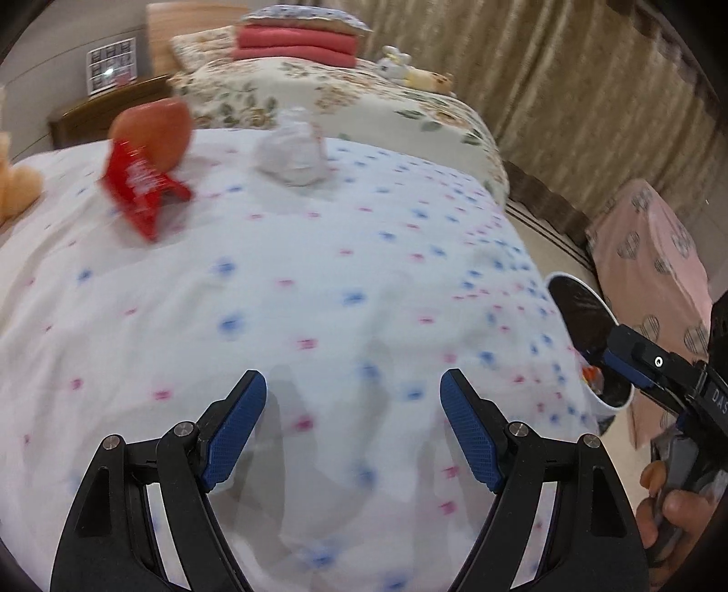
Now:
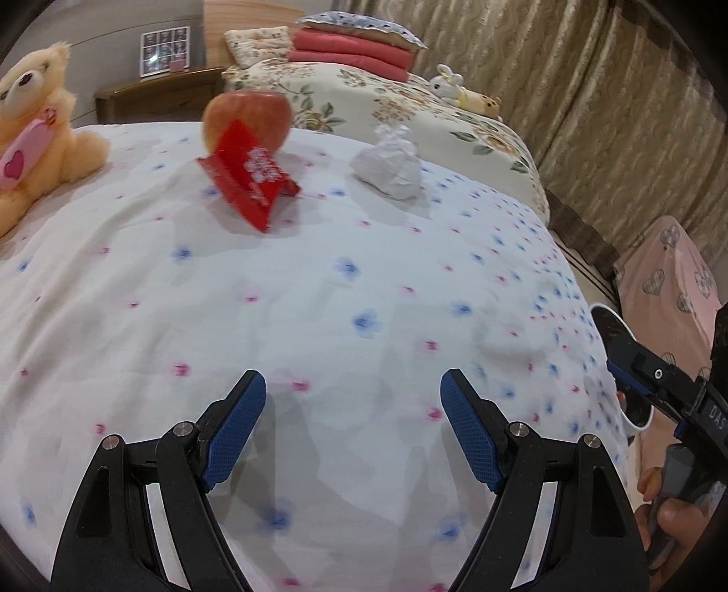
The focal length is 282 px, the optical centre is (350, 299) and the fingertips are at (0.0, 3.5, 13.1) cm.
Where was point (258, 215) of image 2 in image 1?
[146, 226]
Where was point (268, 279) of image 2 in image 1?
[148, 290]
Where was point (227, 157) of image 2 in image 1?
[114, 176]
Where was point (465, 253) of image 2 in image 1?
[373, 233]
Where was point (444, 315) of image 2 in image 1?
[332, 306]
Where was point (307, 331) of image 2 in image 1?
[174, 339]
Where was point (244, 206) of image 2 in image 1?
[136, 220]
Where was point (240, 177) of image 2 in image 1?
[126, 193]
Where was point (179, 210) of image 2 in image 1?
[88, 232]
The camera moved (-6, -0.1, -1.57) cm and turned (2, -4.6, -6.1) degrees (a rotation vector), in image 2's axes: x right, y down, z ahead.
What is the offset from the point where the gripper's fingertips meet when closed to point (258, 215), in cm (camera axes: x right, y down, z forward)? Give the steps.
In image 1: (146, 226)
Lens distortion: too large to triangulate
Estimated depth: about 18.2 cm
Right of the camera: about -6.4 cm
Down from the camera: about -5.8 cm
From the fingertips = (right, down, depth) - fingertips = (-6.4, -5.8, 18.2) - (0.0, 3.5, 13.1) = (-6.4, -9.3, 5.1) cm
Would closing now pinch that exact spot? no
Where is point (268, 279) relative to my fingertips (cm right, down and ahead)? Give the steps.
In image 1: (148, 290)
Lens distortion: too large to triangulate
Estimated depth: about 16.1 cm
Right of the camera = (x - centre x) * depth / focal length = (268 - 350) * 16.1 / 282 = -4.7 cm
Down from the camera = (y - centre y) * depth / focal length = (279 - 299) * 16.1 / 282 = -1.1 cm
From the fingertips = (right, down, depth) - fingertips = (-4.7, -1.1, 16.1) - (0.0, 3.5, 13.1) = (-4.7, -4.6, 3.0) cm
Would closing now pinch that exact spot? no
